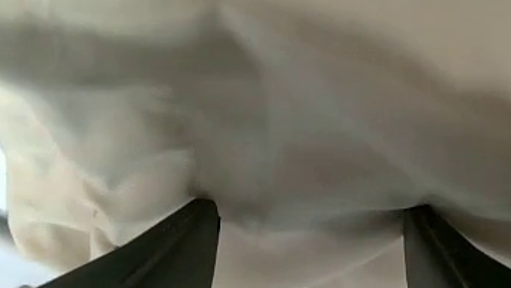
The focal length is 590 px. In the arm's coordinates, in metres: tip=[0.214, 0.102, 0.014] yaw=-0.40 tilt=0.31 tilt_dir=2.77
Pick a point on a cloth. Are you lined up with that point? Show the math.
Cloth: at (384, 8)
Where the gripper would land: (307, 214)
Offset right in the image ≈ 0.016 m
Offset up in the image ≈ 0.065 m
Image right, in the arm's axes = (cos(yaw), sin(yaw)) = (cos(-0.40), sin(-0.40)) = (0.921, -0.389)
Image up, in the arm's axes = (-sin(yaw), cos(yaw)) = (0.389, 0.921)
Move = offset right · image right + offset up · image up = 0.016 · (0.921, -0.389) + 0.065 · (0.389, 0.921) = (0.040, 0.054) m
Goal = tip + move = (0.214, 0.102) + (0.040, 0.054) = (0.254, 0.156) m
Distance to move = √(0.040² + 0.054²) = 0.067 m
Lined up (within 0.02 m)? 0.067 ≥ 0.02, so no
